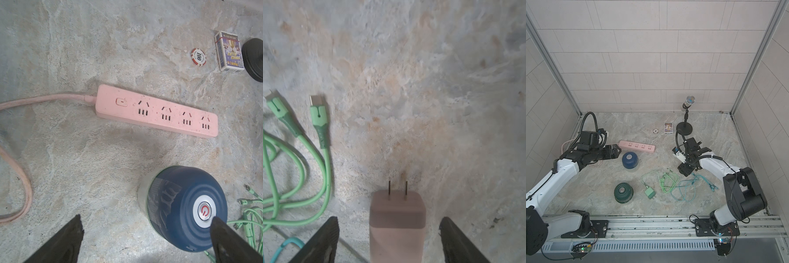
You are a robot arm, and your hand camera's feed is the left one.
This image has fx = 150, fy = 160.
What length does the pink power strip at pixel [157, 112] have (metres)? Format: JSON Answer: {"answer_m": 0.222}
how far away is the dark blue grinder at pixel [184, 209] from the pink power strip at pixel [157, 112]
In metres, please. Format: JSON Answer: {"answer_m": 0.147}
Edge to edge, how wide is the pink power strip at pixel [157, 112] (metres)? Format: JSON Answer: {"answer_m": 0.047}
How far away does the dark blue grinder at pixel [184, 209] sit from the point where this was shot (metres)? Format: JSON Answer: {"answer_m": 0.139}
